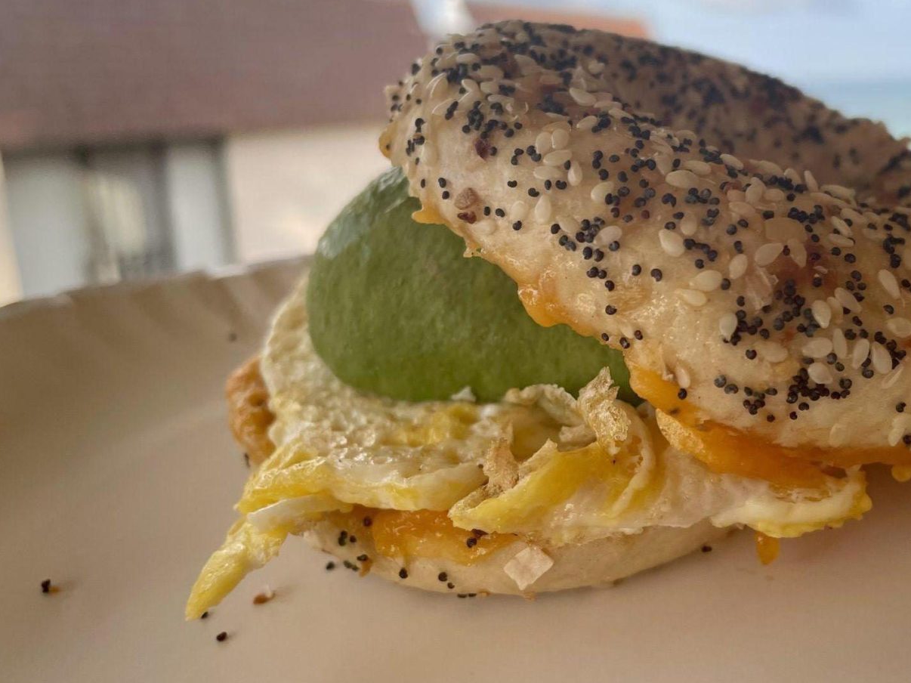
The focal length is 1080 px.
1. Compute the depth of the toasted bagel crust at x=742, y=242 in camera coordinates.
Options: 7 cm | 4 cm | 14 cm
14 cm
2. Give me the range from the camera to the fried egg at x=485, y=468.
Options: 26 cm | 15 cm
15 cm
